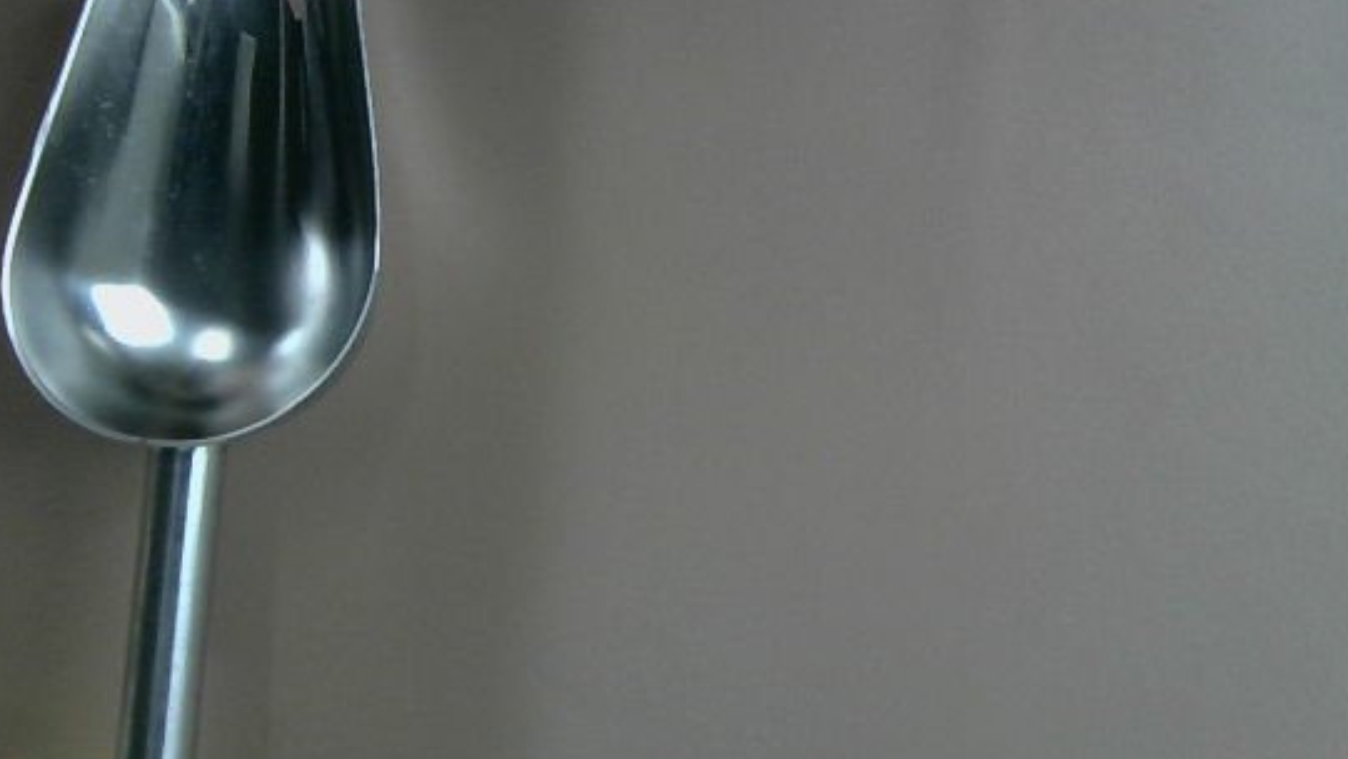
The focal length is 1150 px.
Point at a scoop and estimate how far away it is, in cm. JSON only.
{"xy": [193, 228], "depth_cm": 32.2}
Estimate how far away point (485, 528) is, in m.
0.348
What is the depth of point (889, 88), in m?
0.347
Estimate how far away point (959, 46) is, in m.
0.347
